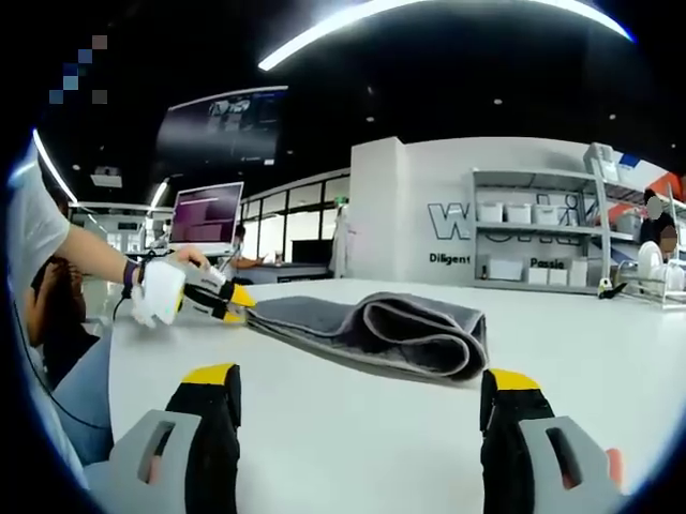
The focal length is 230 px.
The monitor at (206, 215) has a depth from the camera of 0.69 m.
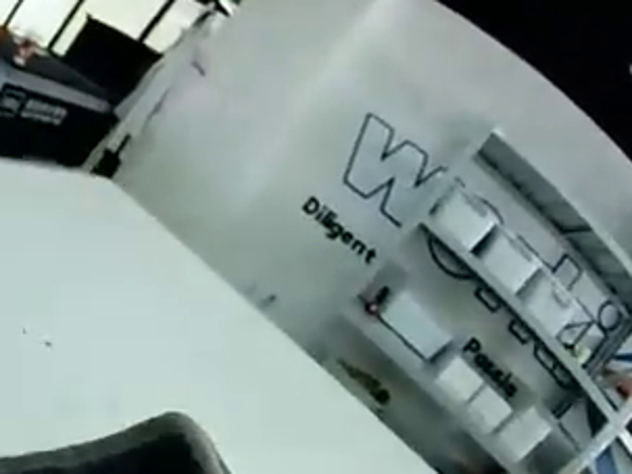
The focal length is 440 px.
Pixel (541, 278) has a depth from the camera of 2.10 m.
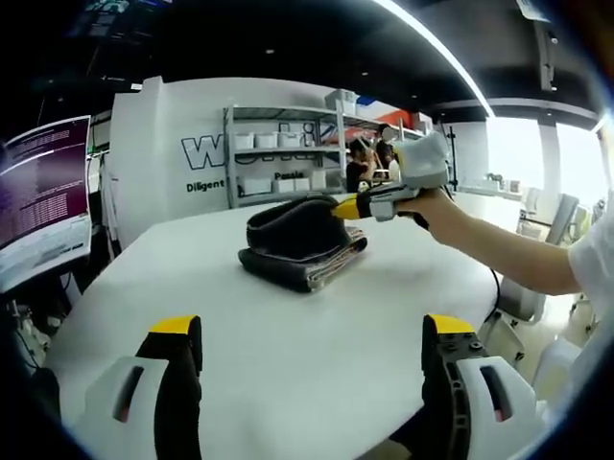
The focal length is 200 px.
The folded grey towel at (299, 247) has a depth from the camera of 0.33 m.
